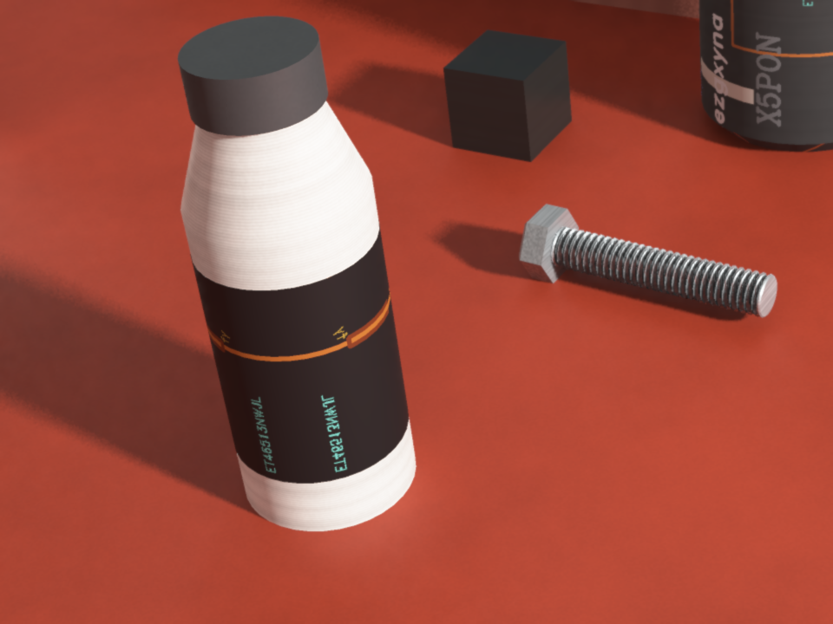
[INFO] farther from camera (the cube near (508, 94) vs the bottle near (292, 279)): the cube
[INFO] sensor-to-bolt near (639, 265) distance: 0.46 m
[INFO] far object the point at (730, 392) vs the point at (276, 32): the point at (730, 392)
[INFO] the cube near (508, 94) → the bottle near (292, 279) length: 0.18 m
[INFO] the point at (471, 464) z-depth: 0.42 m
